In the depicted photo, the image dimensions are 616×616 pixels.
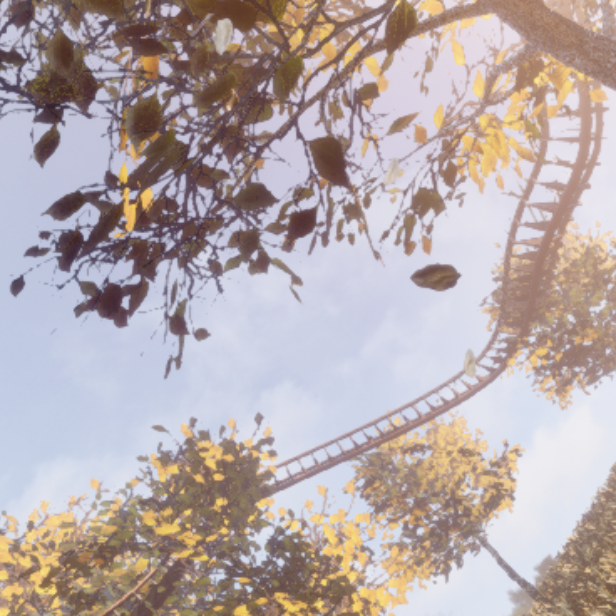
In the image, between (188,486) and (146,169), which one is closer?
(146,169)

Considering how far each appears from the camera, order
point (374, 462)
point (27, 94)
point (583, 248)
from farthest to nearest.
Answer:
point (374, 462) → point (583, 248) → point (27, 94)

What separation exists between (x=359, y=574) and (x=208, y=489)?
340 inches

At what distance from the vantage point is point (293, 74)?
4.89 meters

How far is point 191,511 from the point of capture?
27.4m

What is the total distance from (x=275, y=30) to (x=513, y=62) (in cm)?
663

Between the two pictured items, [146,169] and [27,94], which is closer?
[146,169]

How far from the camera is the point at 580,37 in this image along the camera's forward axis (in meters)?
4.86

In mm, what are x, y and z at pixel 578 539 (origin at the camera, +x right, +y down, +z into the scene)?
(14986, 12864, 26609)

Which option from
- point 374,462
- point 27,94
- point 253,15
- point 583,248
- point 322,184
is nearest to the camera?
point 253,15

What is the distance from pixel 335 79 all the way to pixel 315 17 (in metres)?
1.66

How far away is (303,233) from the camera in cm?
521

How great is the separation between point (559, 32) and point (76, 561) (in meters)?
26.2

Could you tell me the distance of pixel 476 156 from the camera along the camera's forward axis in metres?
10.4

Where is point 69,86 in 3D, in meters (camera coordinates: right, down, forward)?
(-1.89, -1.78, 4.99)

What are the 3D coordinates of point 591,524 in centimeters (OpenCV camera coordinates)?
(1502, 1148, 2537)

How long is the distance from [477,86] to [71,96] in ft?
21.1

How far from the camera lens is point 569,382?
26006 mm

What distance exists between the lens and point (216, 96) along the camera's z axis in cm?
451

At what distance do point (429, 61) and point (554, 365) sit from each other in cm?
1855

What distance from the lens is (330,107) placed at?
1019 centimetres

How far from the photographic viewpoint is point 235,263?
30.4ft

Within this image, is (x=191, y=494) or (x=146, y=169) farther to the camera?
(x=191, y=494)
